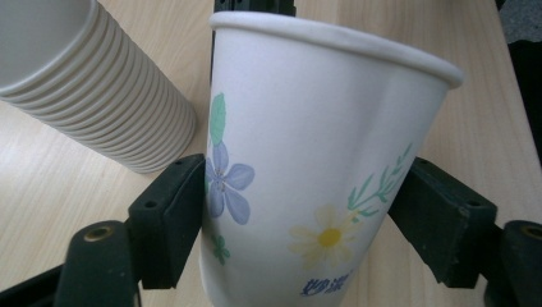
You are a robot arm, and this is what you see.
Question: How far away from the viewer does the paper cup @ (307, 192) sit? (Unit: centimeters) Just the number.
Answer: 6.0

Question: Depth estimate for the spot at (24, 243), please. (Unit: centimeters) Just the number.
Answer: 21.7

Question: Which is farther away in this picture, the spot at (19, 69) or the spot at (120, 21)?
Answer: spot at (120, 21)

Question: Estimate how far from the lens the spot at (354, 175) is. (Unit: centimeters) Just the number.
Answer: 6.0

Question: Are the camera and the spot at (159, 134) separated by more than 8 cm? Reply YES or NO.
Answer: YES

